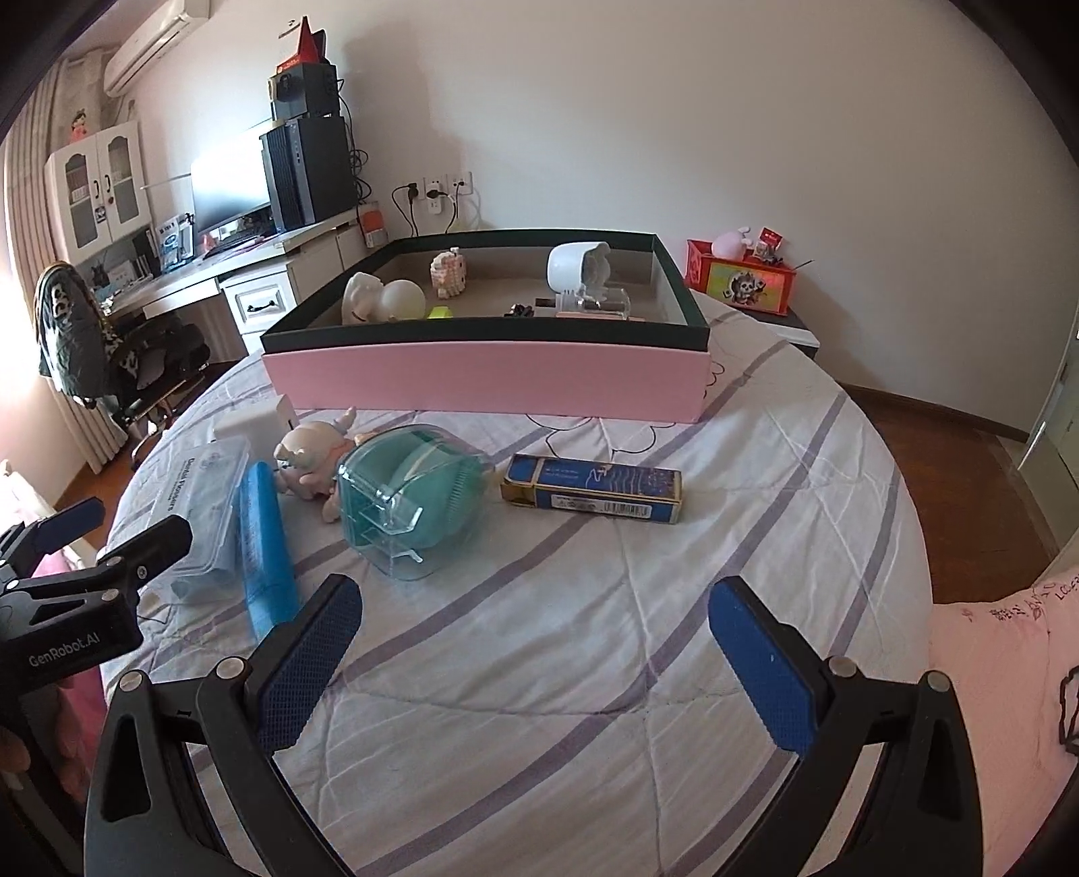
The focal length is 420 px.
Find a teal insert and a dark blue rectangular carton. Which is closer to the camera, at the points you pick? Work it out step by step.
Teal insert: at (405, 500), depth ≈ 14.4 cm
Dark blue rectangular carton: at (594, 488), depth ≈ 17.9 cm
Comparison: 14.4 < 17.9
Closer to the camera: teal insert
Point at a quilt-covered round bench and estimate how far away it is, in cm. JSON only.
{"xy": [607, 641], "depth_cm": 13.9}
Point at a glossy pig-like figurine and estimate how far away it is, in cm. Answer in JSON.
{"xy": [311, 459], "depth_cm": 17.8}
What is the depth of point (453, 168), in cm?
114.0
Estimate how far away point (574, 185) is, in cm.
114.5
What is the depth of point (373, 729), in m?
0.114
